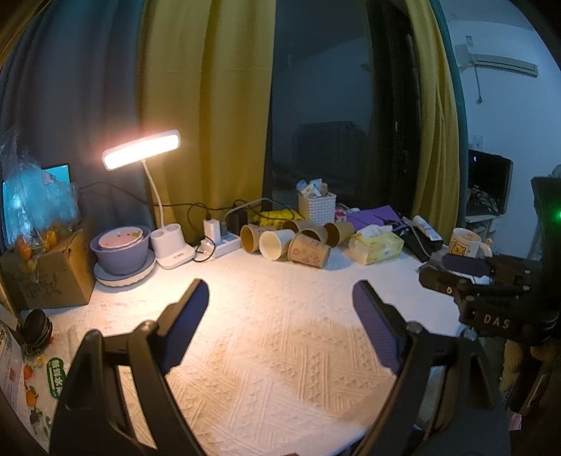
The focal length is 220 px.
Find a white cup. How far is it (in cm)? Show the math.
Pixel: (275, 243)
Edges: (277, 230), (277, 260)
Apparent size = 260 - 230 = 30 px
Real size ≈ 7.3 cm
Distance = focal length * real size / apparent size = 220 * 7.3 / 30 = 53.5 cm
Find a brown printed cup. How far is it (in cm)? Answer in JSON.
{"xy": [309, 251], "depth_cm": 47.8}
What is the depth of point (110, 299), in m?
0.329
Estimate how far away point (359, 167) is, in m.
1.095
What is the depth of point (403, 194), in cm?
108.9
